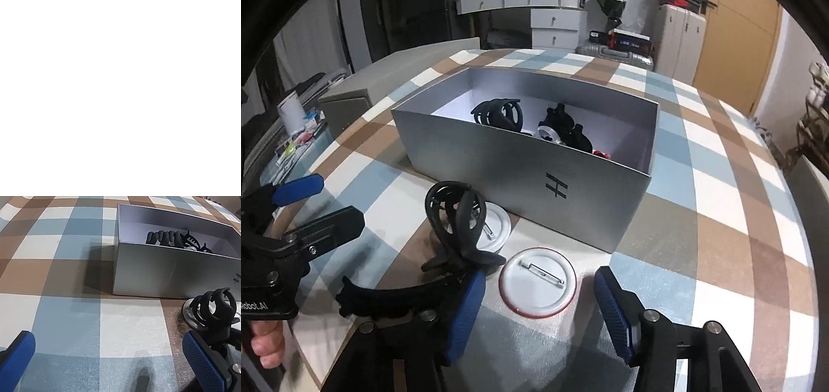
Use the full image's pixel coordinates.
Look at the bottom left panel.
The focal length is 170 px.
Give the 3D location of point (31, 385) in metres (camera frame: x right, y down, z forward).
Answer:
(-0.069, 0.074, 0.111)

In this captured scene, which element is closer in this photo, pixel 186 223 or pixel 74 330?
pixel 74 330

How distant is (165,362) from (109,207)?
33.2 cm

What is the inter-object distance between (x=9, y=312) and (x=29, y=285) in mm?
42

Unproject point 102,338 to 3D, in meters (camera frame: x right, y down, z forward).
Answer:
(-0.015, 0.039, 0.149)

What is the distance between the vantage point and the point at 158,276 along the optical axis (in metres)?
0.17

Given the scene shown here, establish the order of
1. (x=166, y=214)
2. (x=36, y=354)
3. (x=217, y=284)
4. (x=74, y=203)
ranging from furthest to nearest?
(x=74, y=203)
(x=166, y=214)
(x=217, y=284)
(x=36, y=354)

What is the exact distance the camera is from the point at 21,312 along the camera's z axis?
0.501ft

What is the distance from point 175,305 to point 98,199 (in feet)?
1.09

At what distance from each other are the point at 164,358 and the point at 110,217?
0.887 feet

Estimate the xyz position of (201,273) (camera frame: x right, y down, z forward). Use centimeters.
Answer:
(8.2, -2.0, 16.1)

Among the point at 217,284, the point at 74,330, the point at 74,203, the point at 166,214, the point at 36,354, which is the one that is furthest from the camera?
the point at 74,203

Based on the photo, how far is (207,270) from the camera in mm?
158

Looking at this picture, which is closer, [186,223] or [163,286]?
[163,286]

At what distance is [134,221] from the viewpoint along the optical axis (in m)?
0.22

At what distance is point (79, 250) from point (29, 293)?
0.314 feet

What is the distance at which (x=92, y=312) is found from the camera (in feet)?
0.54

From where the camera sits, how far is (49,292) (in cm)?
17.5

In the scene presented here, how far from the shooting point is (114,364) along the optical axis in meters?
0.14

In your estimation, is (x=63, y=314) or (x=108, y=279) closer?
(x=63, y=314)

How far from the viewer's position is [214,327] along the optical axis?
0.15m

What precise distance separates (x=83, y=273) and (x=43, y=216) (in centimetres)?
19.3

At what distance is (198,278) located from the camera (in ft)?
0.55
